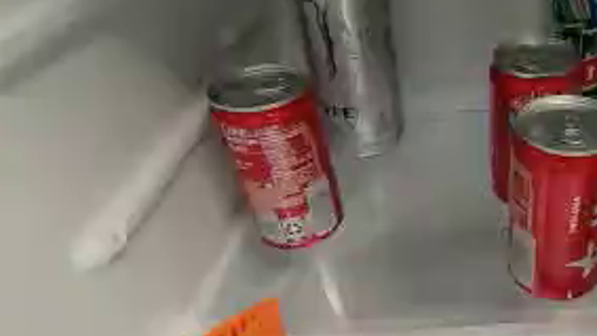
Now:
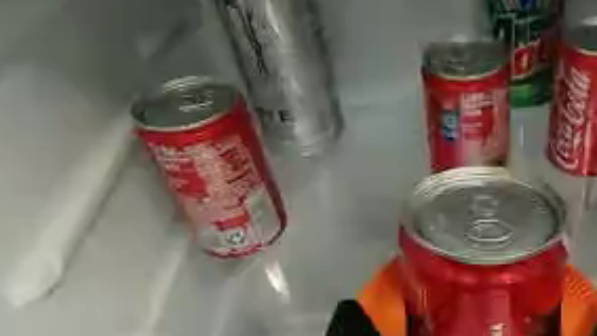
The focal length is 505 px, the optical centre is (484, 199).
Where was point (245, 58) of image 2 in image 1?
[316, 54]
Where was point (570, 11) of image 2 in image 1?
out of view
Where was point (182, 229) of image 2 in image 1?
[242, 217]
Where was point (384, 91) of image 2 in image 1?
[445, 98]
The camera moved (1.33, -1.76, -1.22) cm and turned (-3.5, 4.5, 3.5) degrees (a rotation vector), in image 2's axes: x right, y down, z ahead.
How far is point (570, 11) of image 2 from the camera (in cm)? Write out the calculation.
Same point in image 1: out of view, so can't triangulate
Depth ≈ 46.2 cm
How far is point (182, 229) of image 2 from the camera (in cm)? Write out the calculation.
Same point in image 1: (242, 217)
Lens distortion: small
Without the rotation = (242, 217) rotated by (3.5, -4.5, -3.5) degrees = (192, 203)
Disparity in y = 203 - 229 = -26 px
Pixels from centre = 203 - 199 = 4 px
Depth = (focal length * move down - pixels from centre * move ahead) / disparity = (505 * (-1.76) - 4 * (-1.22)) / (-26) = (-888.8 - (-4.88)) / (-26) = -883.92 / (-26) = 34.0 cm
